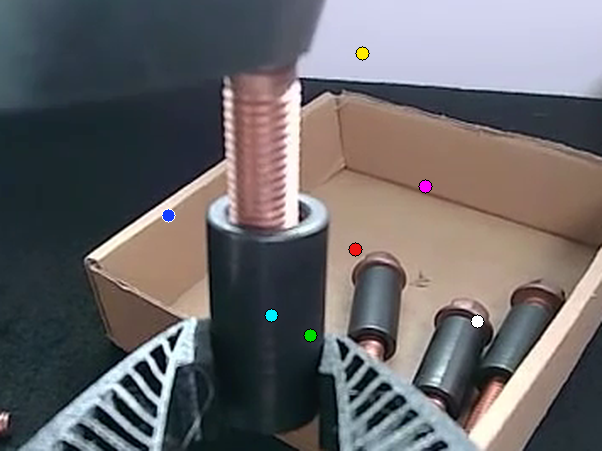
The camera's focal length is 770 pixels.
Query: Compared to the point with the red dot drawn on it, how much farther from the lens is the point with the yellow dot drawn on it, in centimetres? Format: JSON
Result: {"answer_cm": 12.5}
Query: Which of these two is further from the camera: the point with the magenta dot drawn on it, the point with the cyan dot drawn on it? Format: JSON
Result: {"answer": "point with the magenta dot drawn on it"}
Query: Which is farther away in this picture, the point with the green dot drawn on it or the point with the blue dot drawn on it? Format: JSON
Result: {"answer": "point with the blue dot drawn on it"}
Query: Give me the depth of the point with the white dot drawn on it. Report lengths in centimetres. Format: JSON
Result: {"answer_cm": 27.2}
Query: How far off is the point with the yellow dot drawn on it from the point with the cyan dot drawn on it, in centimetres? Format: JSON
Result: {"answer_cm": 36.3}
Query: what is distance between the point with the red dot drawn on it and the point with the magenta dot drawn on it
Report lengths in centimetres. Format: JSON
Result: {"answer_cm": 4.7}
